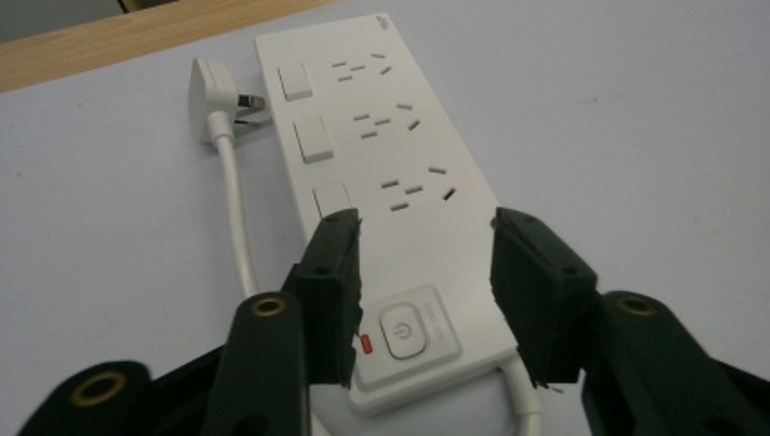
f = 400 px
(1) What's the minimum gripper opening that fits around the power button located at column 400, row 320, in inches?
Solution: 0.5 inches
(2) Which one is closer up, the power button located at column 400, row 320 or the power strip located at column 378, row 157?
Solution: the power button
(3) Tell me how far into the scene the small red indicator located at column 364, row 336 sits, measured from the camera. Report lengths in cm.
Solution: 14.0 centimetres
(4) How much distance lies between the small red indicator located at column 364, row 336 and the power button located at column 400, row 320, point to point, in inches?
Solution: 0.6 inches
